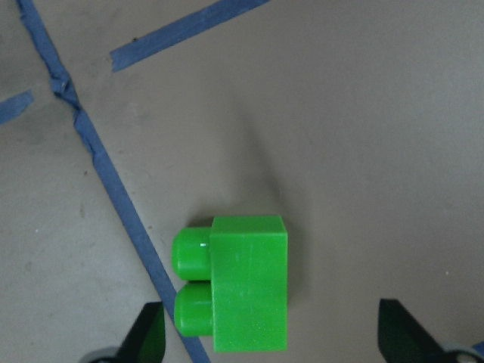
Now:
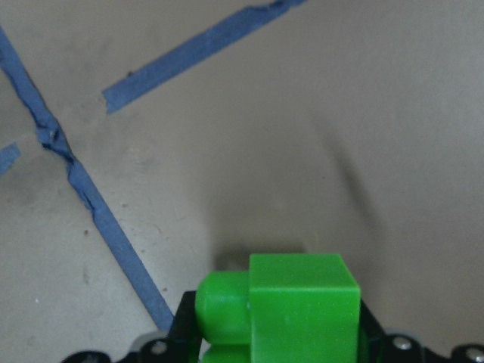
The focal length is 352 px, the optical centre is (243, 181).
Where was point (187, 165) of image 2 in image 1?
[177, 121]
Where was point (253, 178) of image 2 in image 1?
[232, 137]
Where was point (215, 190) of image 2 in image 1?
[199, 144]
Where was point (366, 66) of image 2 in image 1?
[330, 52]
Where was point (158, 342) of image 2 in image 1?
on the gripper
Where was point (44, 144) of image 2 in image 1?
[55, 92]
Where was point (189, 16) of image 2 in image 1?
out of view
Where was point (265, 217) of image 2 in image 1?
[239, 171]
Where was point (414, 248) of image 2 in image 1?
[358, 205]
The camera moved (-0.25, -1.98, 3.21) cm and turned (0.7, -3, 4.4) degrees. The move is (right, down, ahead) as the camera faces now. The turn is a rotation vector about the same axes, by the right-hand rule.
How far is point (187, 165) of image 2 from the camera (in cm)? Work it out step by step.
In image 1: (177, 121)
Lens distortion: small
With the camera's turn undone = (177, 121) rotated by (-0.7, 3, -4.4) degrees = (192, 130)
Disparity in y = 130 - 165 = -35 px
Pixels from centre = 130 - 181 = -51 px
Depth = (focal length · move down - pixels from centre · move ahead) / disparity = (352 · (-1.98) - (-51) · 3.21) / (-35) = (-696.96 - (-163.71)) / (-35) = -533.25 / (-35) = 15.2 cm
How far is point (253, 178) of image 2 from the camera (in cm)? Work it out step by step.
In image 1: (232, 137)
Lens distortion: small
With the camera's turn undone = (232, 137) rotated by (-0.7, 3, -4.4) degrees = (247, 142)
Disparity in y = 142 - 178 = -36 px
Pixels from centre = 142 - 181 = -39 px
Depth = (focal length · move down - pixels from centre · move ahead) / disparity = (352 · (-1.98) - (-39) · 3.21) / (-36) = (-696.96 - (-125.19)) / (-36) = -571.77 / (-36) = 15.9 cm
